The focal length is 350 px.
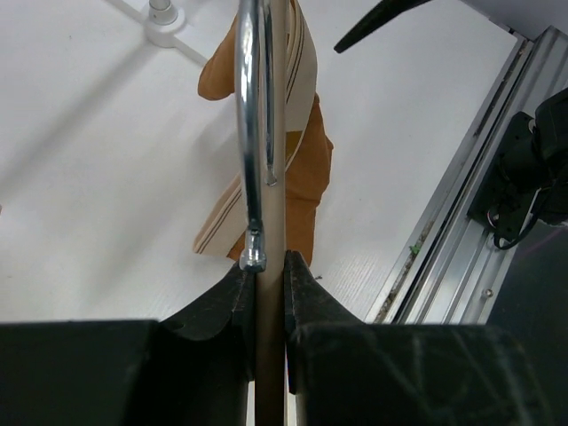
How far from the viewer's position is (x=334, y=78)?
1.601 ft

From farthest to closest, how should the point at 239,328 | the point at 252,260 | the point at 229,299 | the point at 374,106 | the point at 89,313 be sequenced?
1. the point at 374,106
2. the point at 89,313
3. the point at 252,260
4. the point at 229,299
5. the point at 239,328

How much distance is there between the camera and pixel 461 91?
0.520 metres

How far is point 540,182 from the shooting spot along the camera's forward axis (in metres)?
0.434

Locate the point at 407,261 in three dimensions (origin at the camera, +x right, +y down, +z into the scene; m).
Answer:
(0.151, 0.054, 0.433)

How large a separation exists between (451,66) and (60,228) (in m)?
0.578

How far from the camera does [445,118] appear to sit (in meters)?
0.500

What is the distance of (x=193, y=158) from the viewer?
42.0cm

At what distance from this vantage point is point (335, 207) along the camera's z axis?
1.418 feet

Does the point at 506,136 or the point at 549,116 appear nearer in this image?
the point at 549,116

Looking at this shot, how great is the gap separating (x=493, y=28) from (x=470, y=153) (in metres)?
0.251

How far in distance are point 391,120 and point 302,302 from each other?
1.475ft

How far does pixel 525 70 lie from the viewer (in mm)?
554

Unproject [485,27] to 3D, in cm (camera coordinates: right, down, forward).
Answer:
(33.0, -31.6, 56.8)

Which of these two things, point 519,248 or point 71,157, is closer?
point 71,157

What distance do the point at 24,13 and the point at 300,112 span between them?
444 mm

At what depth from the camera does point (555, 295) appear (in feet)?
1.464

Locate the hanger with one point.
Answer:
(277, 106)
